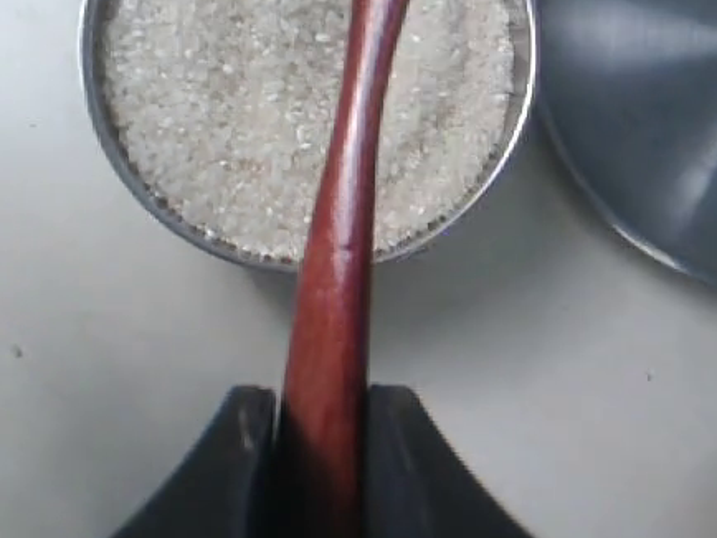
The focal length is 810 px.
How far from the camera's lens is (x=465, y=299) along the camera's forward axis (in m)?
0.31

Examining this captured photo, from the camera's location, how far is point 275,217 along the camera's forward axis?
248 mm

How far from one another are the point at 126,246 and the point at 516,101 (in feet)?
0.50

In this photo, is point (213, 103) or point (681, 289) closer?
point (213, 103)

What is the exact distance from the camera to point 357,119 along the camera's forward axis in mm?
113

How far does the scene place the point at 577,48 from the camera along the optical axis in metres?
0.30

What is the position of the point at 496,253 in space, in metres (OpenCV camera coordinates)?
(0.052, -0.006, 0.307)

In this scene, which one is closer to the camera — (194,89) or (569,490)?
(194,89)

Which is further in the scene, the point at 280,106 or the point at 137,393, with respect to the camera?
the point at 137,393

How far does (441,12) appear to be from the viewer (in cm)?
24.5

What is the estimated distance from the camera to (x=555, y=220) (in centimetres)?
30.9

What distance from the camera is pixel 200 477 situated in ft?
0.29

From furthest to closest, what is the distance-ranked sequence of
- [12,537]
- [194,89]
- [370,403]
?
1. [12,537]
2. [194,89]
3. [370,403]

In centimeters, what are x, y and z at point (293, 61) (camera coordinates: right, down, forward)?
(-2.0, -6.3, 24.4)

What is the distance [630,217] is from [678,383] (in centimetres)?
6.5

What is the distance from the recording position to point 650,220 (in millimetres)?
299

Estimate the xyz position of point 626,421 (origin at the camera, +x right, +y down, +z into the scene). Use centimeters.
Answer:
(9.8, 5.6, 30.8)

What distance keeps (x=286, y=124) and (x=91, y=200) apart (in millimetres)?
98

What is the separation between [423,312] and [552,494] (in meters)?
0.08

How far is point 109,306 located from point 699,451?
223 millimetres

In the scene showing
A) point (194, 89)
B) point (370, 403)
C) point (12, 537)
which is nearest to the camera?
point (370, 403)

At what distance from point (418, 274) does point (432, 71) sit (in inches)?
3.39

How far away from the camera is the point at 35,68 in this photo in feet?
0.99
